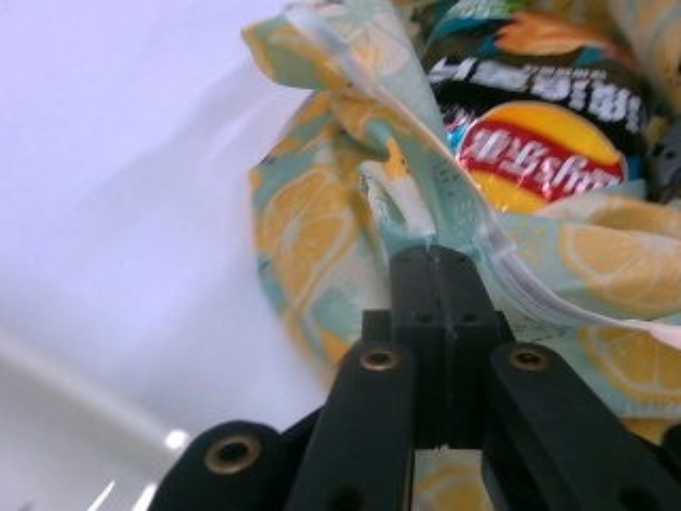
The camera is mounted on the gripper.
Looking at this photo, what's the depth of point 86,465?
14 cm
Say which is nearer to the lens: the packet at 539,160 or the bag at 613,265.
The bag
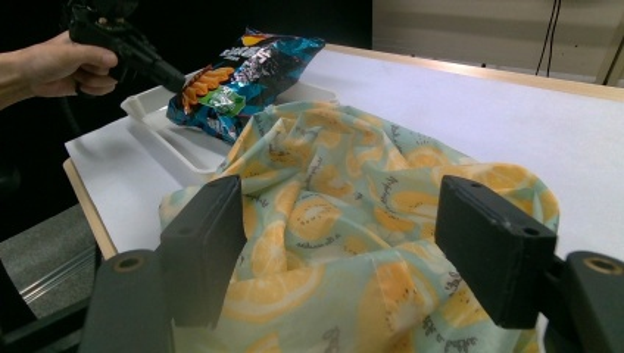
Looking at this photo, what's the depth of point 330,162?
26 cm
Say which is nearer to the lens: point 582,87 or the cloth at 346,191.
The cloth at 346,191
